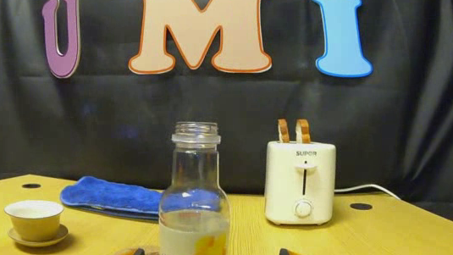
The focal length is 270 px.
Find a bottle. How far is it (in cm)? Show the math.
Position in the image: (195, 210)
Edges: (159, 218), (229, 218)
Span in pixels = 229 - 159 = 70 px
True span ~ 5.6 cm
Depth = focal length * true span / span in pixels = 270 * 5.6 / 70 = 21.6 cm
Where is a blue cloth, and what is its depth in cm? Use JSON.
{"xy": [96, 196], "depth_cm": 48.8}
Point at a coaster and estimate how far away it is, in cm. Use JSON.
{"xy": [63, 231], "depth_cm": 33.9}
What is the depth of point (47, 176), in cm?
73.5
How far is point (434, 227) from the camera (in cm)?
37.5
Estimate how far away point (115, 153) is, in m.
0.72
